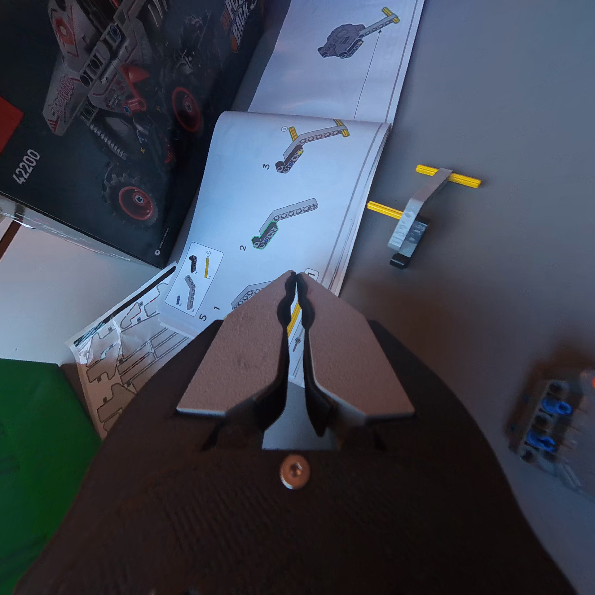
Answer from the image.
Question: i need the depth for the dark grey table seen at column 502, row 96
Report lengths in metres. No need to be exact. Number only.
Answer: 0.17

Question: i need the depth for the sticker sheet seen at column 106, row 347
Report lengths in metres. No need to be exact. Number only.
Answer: 0.20

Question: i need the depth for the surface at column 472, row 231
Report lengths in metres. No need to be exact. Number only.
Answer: 0.15

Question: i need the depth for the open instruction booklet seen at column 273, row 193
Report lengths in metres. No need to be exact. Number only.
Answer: 0.18

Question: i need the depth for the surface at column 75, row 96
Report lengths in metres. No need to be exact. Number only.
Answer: 0.13

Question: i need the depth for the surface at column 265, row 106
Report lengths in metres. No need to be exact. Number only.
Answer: 0.22

